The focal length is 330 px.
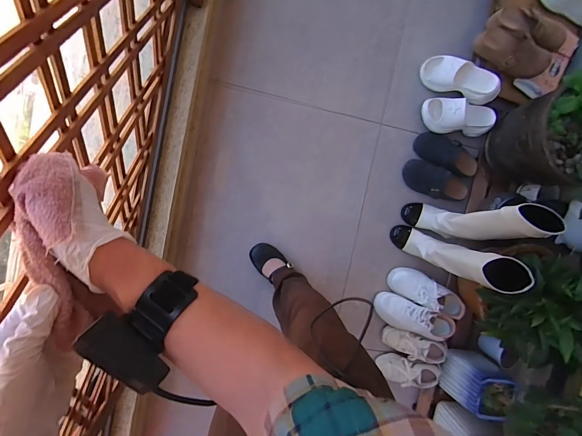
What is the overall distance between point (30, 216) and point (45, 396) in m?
0.150

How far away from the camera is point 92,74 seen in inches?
15.75

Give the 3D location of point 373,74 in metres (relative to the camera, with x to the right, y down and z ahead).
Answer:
(0.273, -0.478, 1.101)

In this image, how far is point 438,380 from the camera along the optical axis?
47.56 inches

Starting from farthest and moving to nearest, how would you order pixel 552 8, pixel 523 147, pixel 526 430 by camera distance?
pixel 552 8 → pixel 523 147 → pixel 526 430

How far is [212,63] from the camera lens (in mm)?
1025

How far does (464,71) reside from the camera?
104.0 centimetres

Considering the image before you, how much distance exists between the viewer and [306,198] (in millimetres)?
1142

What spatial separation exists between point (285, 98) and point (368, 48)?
316 millimetres

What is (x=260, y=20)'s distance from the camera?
103.4 centimetres

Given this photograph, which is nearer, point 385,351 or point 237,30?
point 237,30

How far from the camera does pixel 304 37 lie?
1.053 metres

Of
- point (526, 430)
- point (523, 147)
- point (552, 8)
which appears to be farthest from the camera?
point (552, 8)

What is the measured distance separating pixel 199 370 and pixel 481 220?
898 mm

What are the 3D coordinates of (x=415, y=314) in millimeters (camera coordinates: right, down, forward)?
(422, 329, 1127)

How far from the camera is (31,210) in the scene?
275 mm

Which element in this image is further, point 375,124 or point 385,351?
point 385,351

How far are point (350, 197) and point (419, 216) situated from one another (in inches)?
10.38

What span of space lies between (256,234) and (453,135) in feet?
2.573

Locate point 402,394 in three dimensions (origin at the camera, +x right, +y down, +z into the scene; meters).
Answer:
(0.423, 0.671, 1.257)

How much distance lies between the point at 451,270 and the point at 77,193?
97.4 cm

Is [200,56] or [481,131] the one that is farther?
[481,131]

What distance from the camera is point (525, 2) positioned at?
1027 mm
